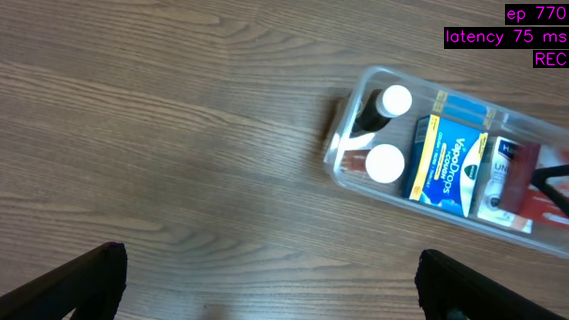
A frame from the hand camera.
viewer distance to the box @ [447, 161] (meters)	0.376
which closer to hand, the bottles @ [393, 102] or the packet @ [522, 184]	bottles
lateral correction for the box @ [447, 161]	right
